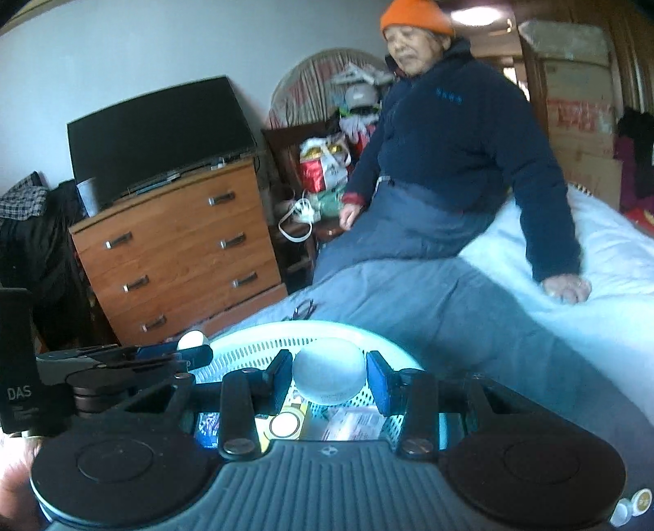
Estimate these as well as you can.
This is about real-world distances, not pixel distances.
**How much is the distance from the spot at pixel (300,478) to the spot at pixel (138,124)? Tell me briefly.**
I get 1576 mm.

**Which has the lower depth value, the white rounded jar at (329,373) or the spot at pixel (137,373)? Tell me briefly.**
The white rounded jar at (329,373) is closer.

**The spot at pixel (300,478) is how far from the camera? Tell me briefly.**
Roughly 49 mm.

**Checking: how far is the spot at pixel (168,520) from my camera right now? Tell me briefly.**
Maybe 33 mm.

